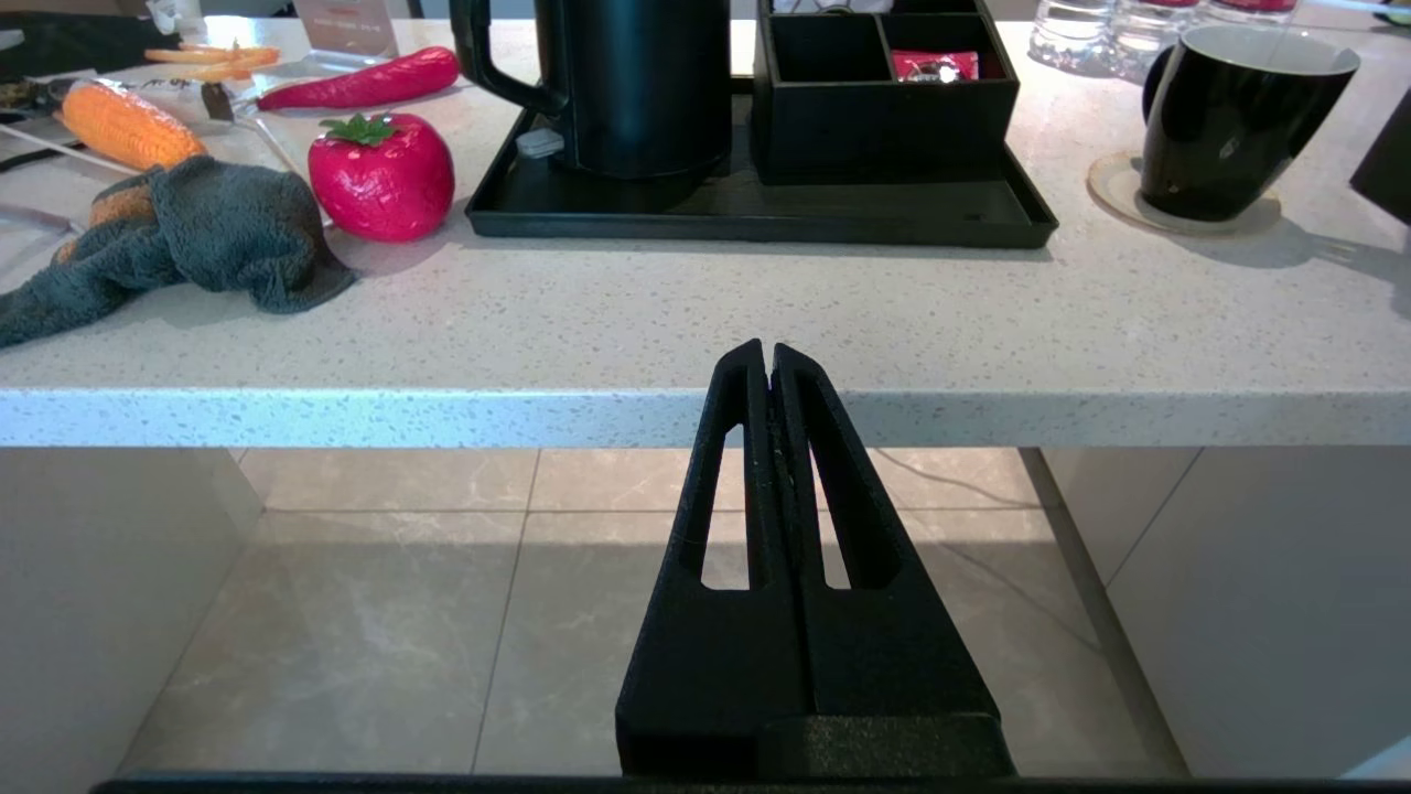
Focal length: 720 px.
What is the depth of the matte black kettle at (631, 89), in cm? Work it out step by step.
Physical size ≈ 16.4 cm
Opposite edges: (487, 89), (729, 89)
Apparent size = 729 - 487 = 242 px
Depth = focal length * physical size / apparent size = 720 * 16.4 / 242 = 48.8 cm
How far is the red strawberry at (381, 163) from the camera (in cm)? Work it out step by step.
Physical size ≈ 7.1 cm
Opposite edges: (381, 115), (381, 240)
Apparent size = 240 - 115 = 125 px
Depth = focal length * physical size / apparent size = 720 * 7.1 / 125 = 40.9 cm
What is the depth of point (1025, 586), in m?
1.306
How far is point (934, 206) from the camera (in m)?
0.480
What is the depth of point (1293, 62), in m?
0.446
